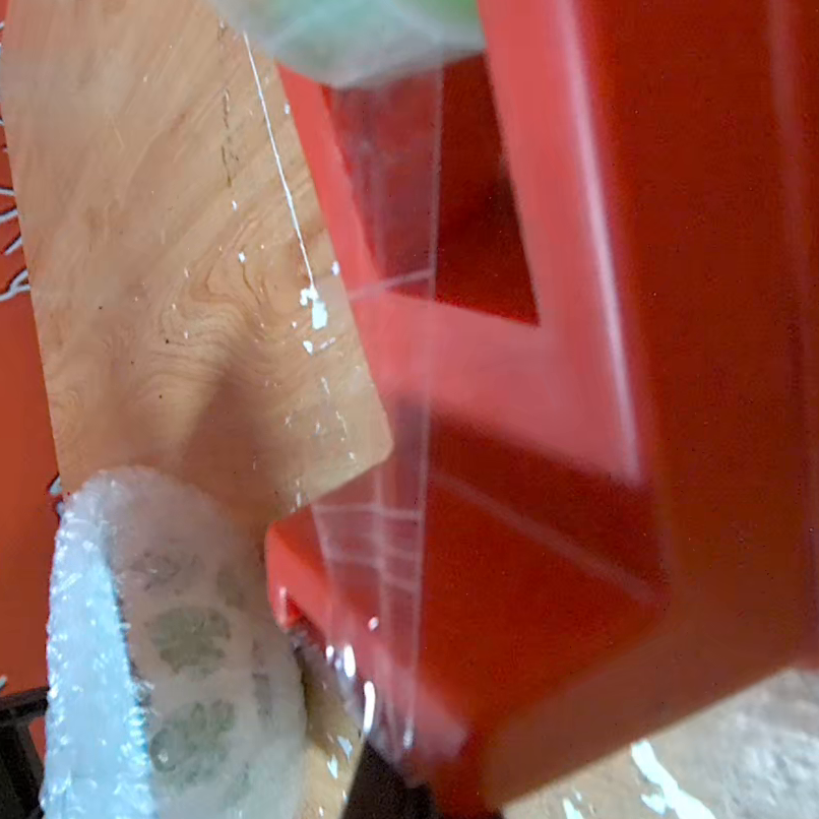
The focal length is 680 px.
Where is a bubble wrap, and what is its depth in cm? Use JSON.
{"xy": [176, 725], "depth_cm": 19.5}
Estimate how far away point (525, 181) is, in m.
0.066
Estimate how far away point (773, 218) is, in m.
0.069
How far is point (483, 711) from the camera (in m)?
0.068
